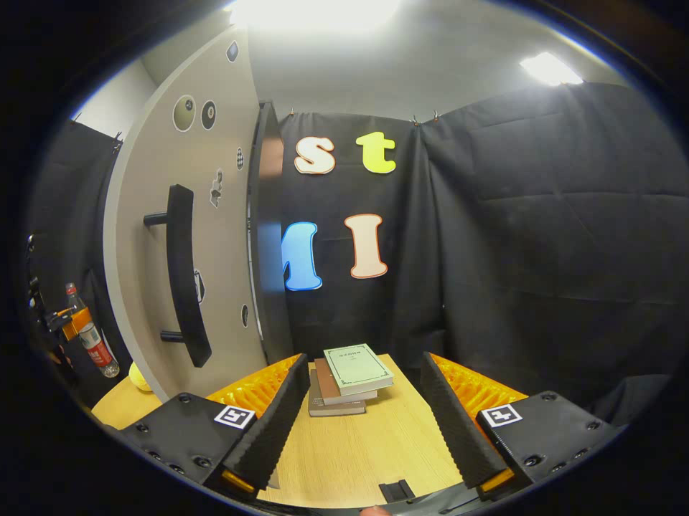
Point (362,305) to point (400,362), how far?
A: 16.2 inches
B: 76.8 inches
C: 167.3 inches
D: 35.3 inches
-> A
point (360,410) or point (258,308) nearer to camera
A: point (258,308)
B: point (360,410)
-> A
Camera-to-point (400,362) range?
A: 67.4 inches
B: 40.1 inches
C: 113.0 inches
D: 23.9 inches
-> B
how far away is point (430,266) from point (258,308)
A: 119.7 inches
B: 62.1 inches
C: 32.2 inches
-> C
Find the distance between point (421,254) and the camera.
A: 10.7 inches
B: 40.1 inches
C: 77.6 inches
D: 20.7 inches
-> B
